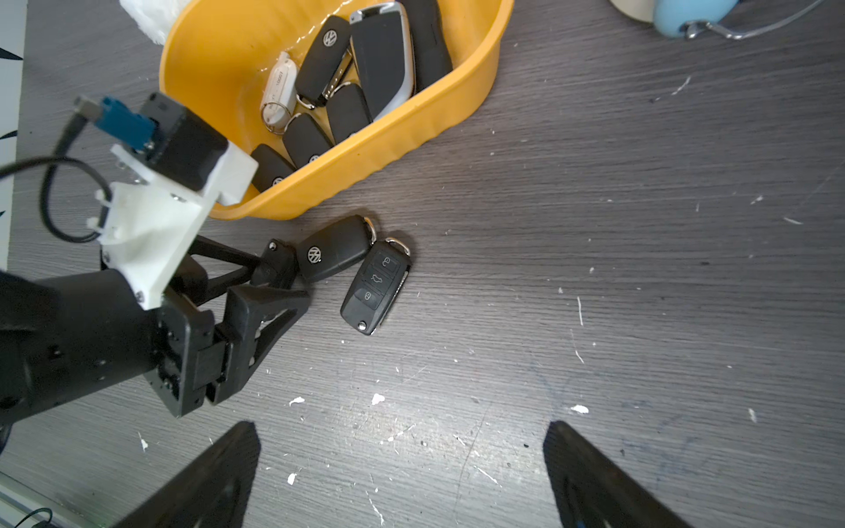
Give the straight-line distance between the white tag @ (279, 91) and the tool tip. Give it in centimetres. The gap is 26.5 centimetres.
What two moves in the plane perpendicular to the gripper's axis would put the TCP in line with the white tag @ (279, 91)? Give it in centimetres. It's 11.3 centimetres left and 9.9 centimetres up.
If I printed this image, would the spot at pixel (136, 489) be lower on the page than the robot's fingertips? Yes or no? Yes.
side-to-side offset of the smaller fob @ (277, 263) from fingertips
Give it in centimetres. It's 11.0 centimetres left.
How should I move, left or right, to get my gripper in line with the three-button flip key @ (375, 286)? Left.
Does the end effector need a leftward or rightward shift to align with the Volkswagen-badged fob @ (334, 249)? Hmm, left.
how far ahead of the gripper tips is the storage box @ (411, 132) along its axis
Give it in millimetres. 141 millimetres in the pointing direction.
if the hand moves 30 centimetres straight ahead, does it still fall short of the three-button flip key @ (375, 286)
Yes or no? No
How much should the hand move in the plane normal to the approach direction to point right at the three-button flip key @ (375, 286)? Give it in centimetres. You'd move 2.7 centimetres left and 2.0 centimetres down.
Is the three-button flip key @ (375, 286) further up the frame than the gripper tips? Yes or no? Yes.
